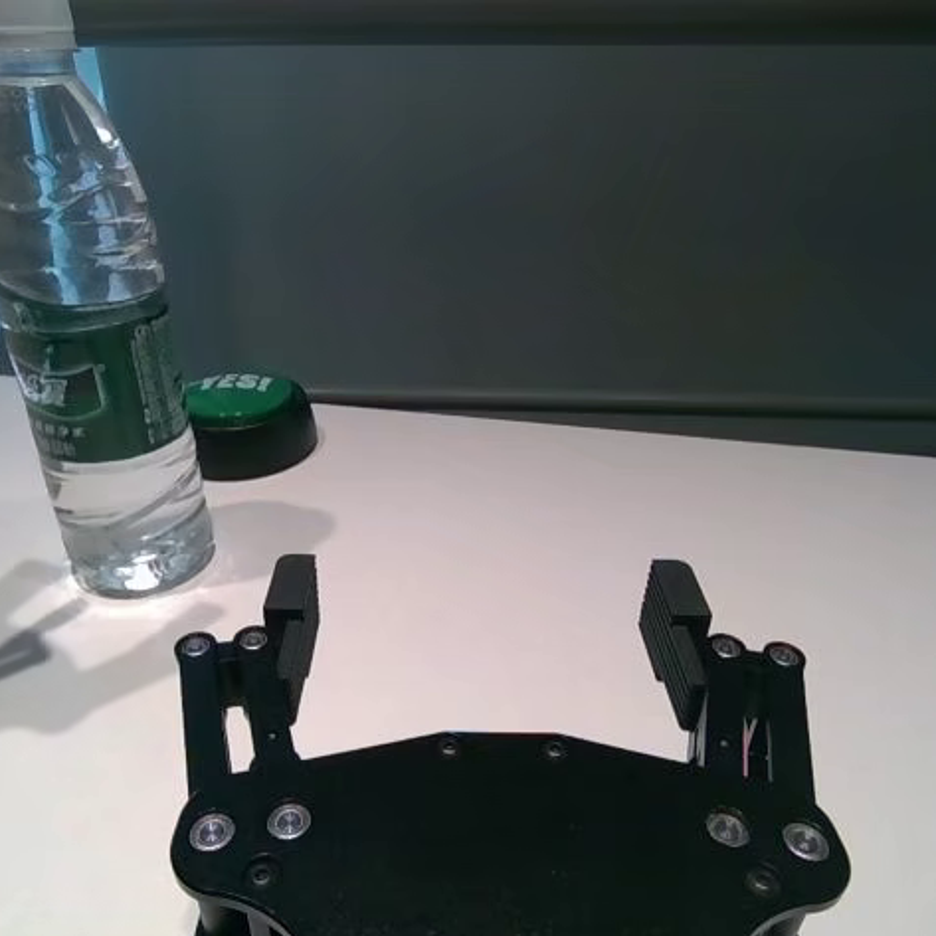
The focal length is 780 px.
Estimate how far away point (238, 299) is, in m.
1.006
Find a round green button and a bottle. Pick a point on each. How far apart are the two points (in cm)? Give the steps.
Round green button: at (230, 400), depth ≈ 42.7 cm
Bottle: at (58, 196), depth ≈ 25.4 cm
Gap in the image plane ≈ 5.1 cm
Depth gap = 42.7 − 25.4 = 17.3 cm
Total distance = √(gap in the image plane² + depth gap²) = √(5.1² + 17.3²) = 18.0 cm
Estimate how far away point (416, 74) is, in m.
0.855
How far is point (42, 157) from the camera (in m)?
0.251
